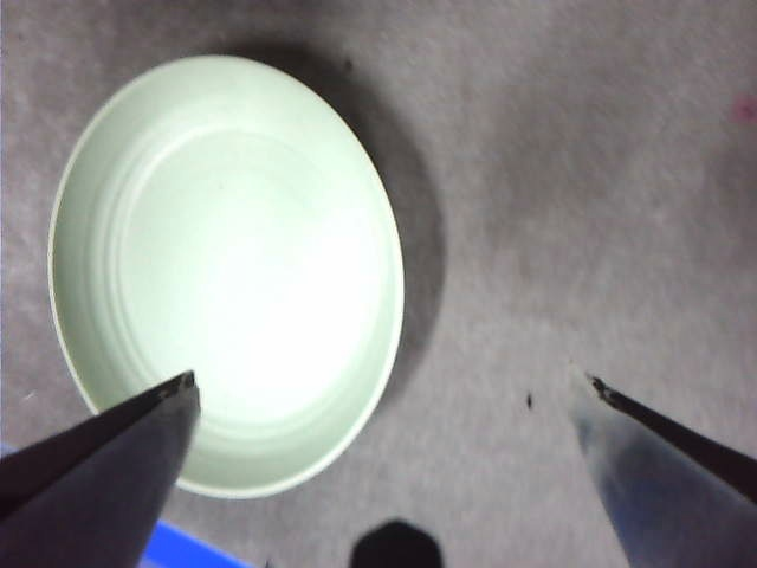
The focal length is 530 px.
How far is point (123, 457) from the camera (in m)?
0.097
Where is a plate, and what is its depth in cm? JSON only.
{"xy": [224, 272], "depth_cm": 27.3}
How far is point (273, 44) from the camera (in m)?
0.258
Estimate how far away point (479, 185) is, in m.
0.227
